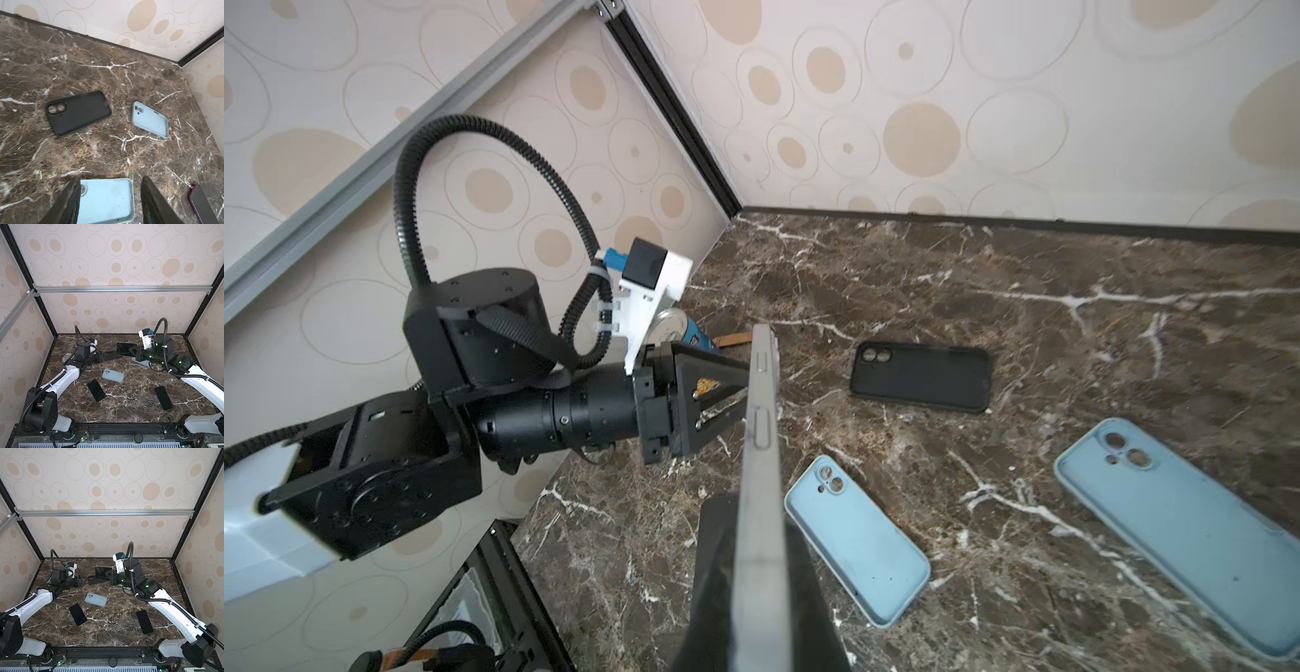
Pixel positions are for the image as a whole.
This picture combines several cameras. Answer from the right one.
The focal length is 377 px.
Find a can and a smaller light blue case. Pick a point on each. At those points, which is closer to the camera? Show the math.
Can: pixel (669, 326), depth ≈ 53.2 cm
Smaller light blue case: pixel (856, 538), depth ≈ 38.4 cm
Compare the depths: 38.4 < 53.2
Answer: smaller light blue case
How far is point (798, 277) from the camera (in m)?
0.63
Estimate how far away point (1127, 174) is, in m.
0.41
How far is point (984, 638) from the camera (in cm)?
30.3
